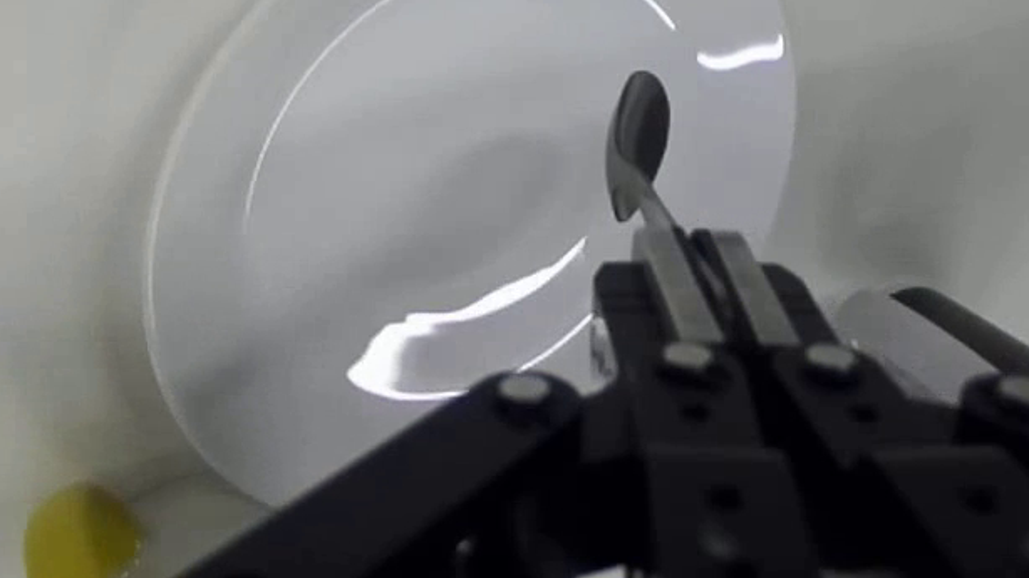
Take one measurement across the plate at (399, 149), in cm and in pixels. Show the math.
True span ≈ 17.9 cm
Opposite edges: (146, 278), (784, 25)
Apparent span = sqrt((784 - 146)^2 + (278 - 25)^2) = 686 px
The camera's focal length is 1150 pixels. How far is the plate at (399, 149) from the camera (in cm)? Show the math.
Depth = focal length * true span / apparent span = 1150 * 17.9 / 686 = 30.0 cm
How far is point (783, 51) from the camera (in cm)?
31.6
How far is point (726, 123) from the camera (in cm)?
32.7
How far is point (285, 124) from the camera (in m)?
0.266
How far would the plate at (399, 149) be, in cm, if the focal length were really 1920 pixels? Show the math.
Depth = focal length * true span / apparent span = 1920 * 17.9 / 686 = 50.1 cm
